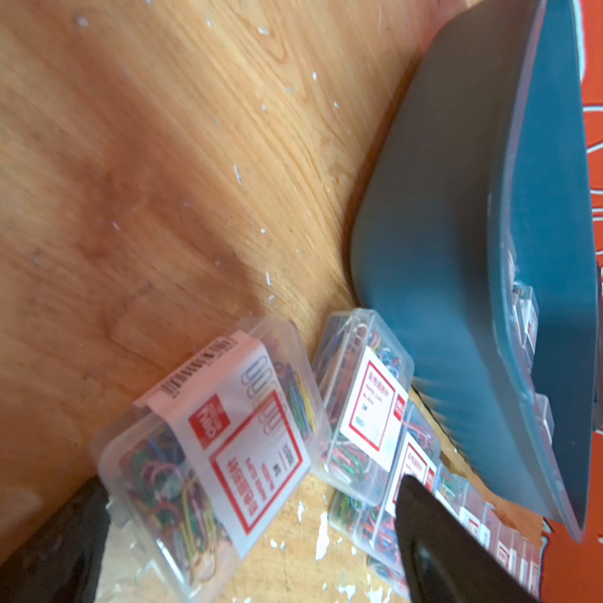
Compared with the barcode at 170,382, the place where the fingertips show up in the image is lower.
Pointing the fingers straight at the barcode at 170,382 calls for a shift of 1 inch to the left and 1 inch up.
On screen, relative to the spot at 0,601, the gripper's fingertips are higher.
